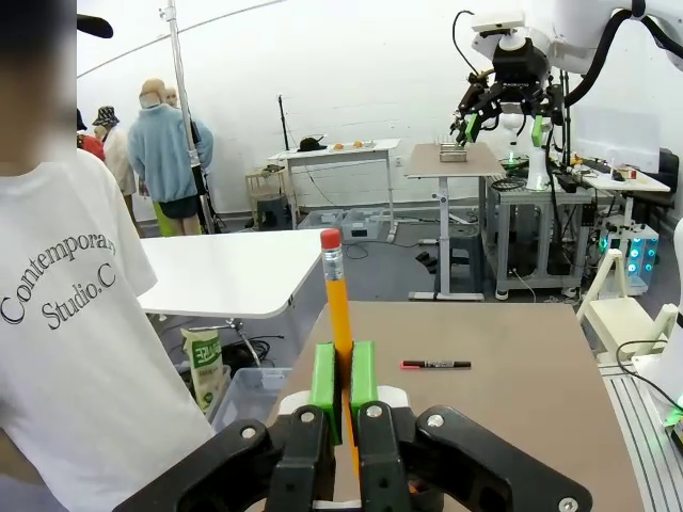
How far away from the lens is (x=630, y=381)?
713 millimetres

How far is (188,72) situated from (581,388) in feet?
16.32

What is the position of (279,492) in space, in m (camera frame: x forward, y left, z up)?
(0.081, 0.016, -0.055)

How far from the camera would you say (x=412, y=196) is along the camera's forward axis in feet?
14.24

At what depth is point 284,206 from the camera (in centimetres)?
384.6

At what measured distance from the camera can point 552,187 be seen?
6.737ft

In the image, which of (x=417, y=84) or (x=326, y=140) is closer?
(x=417, y=84)

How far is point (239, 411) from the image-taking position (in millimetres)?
1799

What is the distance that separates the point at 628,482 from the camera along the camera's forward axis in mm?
386

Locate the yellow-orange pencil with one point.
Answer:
(336, 300)

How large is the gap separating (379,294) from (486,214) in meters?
0.99

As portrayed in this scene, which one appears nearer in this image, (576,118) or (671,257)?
(576,118)

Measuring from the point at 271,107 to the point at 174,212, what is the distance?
214.4 cm

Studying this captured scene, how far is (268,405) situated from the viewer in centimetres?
187.1

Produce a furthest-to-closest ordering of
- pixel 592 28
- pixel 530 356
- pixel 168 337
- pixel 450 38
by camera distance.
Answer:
pixel 450 38
pixel 168 337
pixel 530 356
pixel 592 28

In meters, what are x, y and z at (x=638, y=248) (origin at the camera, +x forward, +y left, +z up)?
(2.172, -2.069, 0.115)

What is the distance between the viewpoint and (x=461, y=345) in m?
0.75
